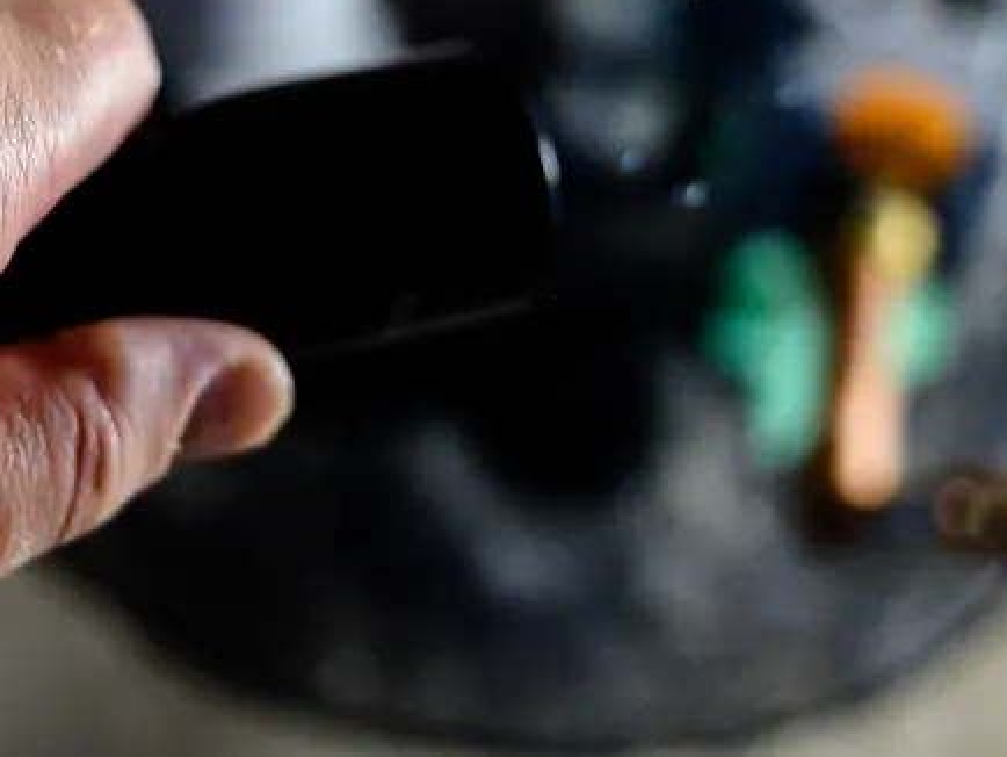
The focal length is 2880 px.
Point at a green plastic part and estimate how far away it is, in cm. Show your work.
Pixel: (801, 342)
Endpoints: (704, 340), (952, 344)
Apparent size = √((952 - 704)² + (344 - 340)²) = 248 px
Real size ≈ 5.3 cm
Depth = focal length · real size / apparent size = 2880 · 5.3 / 248 = 61.5 cm
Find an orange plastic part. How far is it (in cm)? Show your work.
Pixel: (901, 131)
Endpoints: (834, 107), (968, 152)
Apparent size = √((968 - 834)² + (152 - 107)²) = 141 px
Real size ≈ 3.0 cm
Depth = focal length · real size / apparent size = 2880 · 3.0 / 141 = 61.3 cm
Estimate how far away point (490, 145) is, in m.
0.402
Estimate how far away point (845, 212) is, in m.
0.613
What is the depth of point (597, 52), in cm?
66.2
